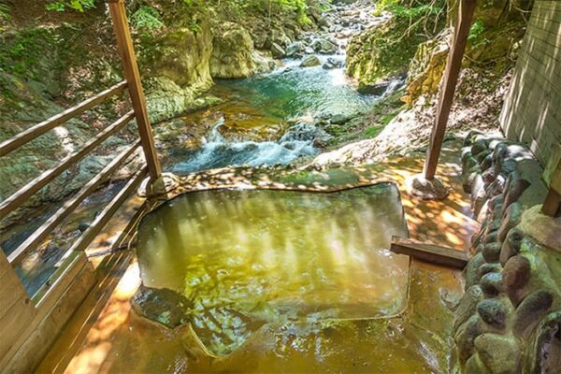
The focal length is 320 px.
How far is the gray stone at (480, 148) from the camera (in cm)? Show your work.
Opposite edges: (470, 151), (486, 142)
True span ≈ 21.2 cm
Span in pixels = √((486 − 470)² + (151 − 142)²) = 18 px
Distance from the camera = focal length × true span ÷ span in pixels = 320 × 21.2 ÷ 18 = 376.9 cm
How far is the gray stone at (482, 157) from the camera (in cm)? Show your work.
Opposite edges: (477, 163), (489, 150)
True span ≈ 20.2 cm
Span in pixels = √((489 − 477)² + (163 − 150)²) = 18 px
Distance from the camera = focal length × true span ÷ span in pixels = 320 × 20.2 ÷ 18 = 359.1 cm
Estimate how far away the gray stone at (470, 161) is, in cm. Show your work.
Opposite edges: (467, 151), (467, 170)
True span ≈ 22.3 cm
Span in pixels = 170 − 151 = 19 px
Distance from the camera = focal length × true span ÷ span in pixels = 320 × 22.3 ÷ 19 = 375.6 cm
